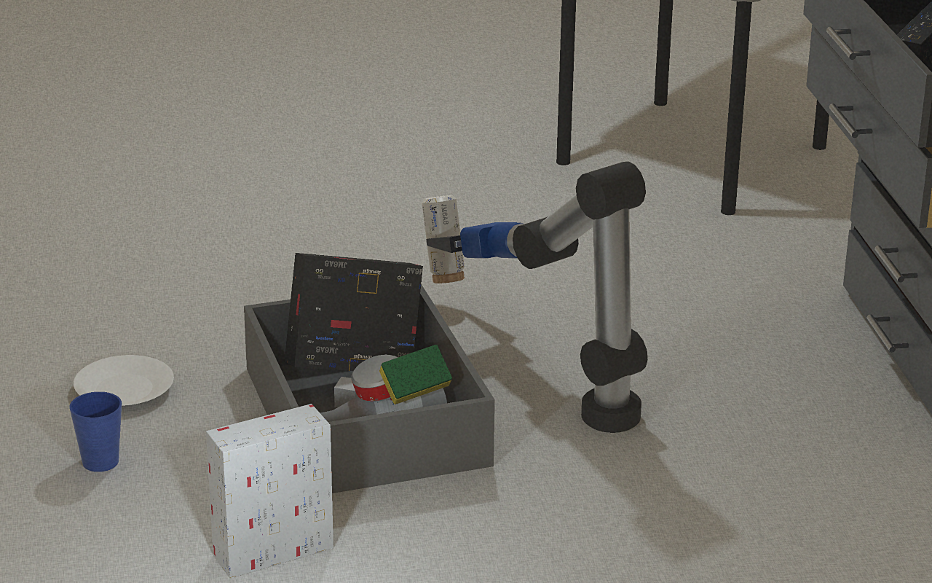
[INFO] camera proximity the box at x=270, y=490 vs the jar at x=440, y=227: box
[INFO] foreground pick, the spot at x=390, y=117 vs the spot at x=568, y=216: spot at x=568, y=216
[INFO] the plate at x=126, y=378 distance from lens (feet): 11
